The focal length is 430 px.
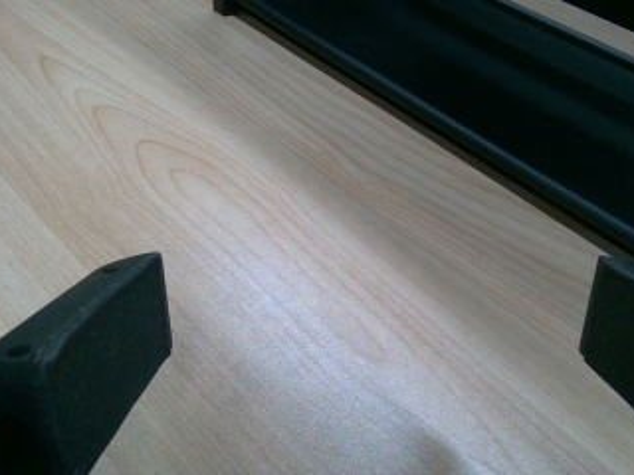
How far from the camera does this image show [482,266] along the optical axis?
0.223m

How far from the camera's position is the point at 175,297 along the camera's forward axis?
18.5 cm

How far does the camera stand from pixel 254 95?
0.968ft

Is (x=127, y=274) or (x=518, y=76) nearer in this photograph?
(x=127, y=274)

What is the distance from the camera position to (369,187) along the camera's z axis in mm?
251

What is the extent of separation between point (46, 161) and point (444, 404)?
0.224m

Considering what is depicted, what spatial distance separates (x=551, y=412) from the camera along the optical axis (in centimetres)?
17.5

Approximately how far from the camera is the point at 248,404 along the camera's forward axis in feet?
0.525

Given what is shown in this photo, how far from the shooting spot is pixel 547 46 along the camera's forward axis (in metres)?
0.396

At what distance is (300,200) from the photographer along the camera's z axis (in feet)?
0.770

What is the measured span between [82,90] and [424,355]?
251 mm

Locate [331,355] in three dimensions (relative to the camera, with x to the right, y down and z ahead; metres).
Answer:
(0.006, 0.049, 0.178)

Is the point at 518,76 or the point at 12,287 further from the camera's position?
the point at 518,76

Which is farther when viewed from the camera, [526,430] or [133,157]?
[133,157]

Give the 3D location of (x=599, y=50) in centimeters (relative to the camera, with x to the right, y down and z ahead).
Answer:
(27.3, -18.1, 40.1)

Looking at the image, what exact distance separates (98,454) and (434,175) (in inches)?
9.42

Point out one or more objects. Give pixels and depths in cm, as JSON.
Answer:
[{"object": "bare table", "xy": [244, 246], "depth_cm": 20.9}]

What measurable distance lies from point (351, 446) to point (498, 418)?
0.062 metres
